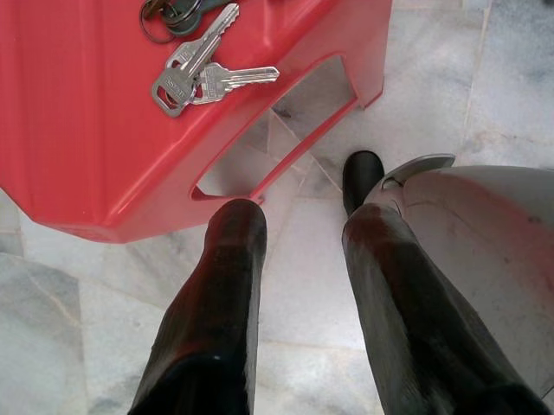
<question>Taking depth into account, what's the distance between the red stool at (79,121) and point (228,118)? Roughly is fine.</question>
<answer>83 millimetres.</answer>
<question>How far from the camera would you say point (7,259) is? Roughly is fine.</question>
<answer>769 millimetres.</answer>
<question>Let me know the depth of the red stool at (79,121). Roughly is fine.</question>
<answer>195 millimetres.</answer>
<question>From the camera, how far is point (138,143)? Roughly is fine.</question>
<answer>191 millimetres.</answer>
<question>Depth estimate for point (403,259), please. Roughly is fine.</question>
<answer>70 millimetres.</answer>
<question>What's the z-distance of point (272,241) from the camera? Roughly is fine.</question>
<answer>659 millimetres.</answer>
<question>How far off is point (9,129) from whoever took this picture? Roughly is fine.</question>
<answer>203 millimetres.</answer>
<question>Point (272,241) and point (403,259): distance? Roughly is fine.</question>
<answer>593 millimetres.</answer>
